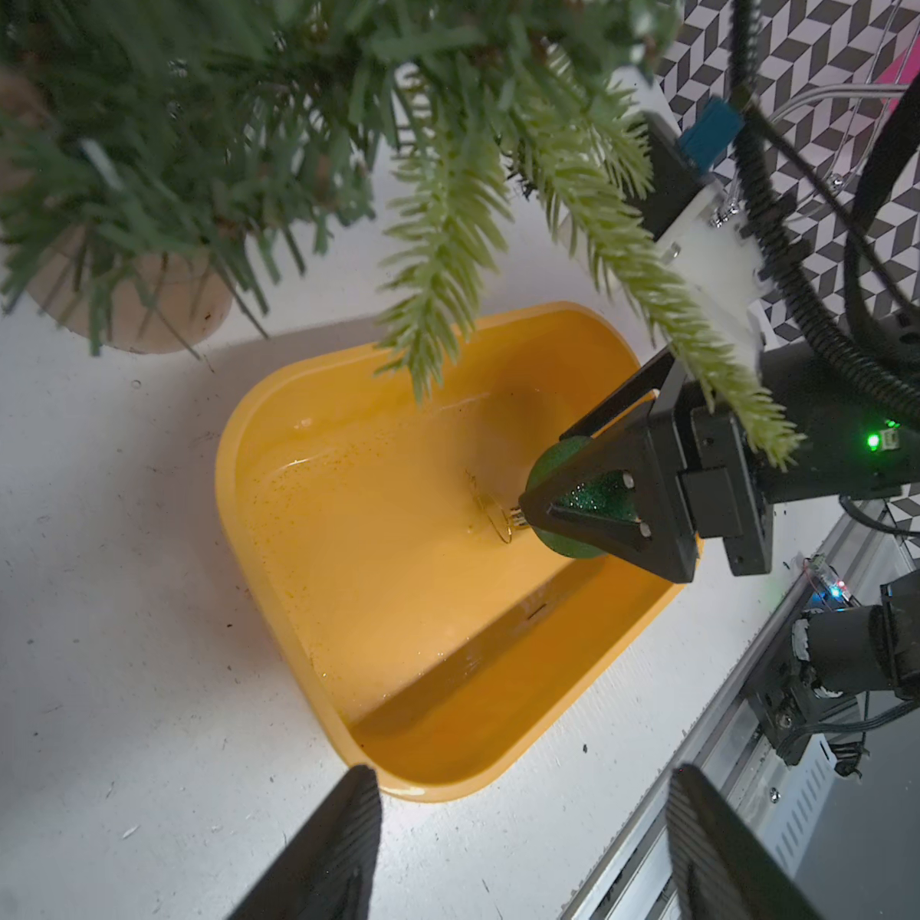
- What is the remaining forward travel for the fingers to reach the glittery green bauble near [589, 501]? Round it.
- 0.13m.
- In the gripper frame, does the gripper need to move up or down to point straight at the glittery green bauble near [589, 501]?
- Down.
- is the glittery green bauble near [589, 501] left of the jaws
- No.
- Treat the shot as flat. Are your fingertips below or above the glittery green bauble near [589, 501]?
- Below.
